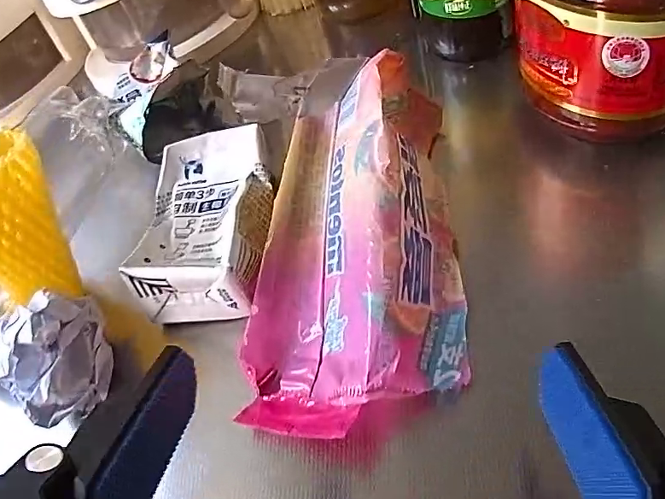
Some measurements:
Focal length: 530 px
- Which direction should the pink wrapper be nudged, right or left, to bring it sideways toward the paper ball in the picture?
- Left.
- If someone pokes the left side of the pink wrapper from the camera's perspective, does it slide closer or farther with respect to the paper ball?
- Farther.
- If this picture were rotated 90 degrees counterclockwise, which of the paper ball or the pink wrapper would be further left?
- The pink wrapper.
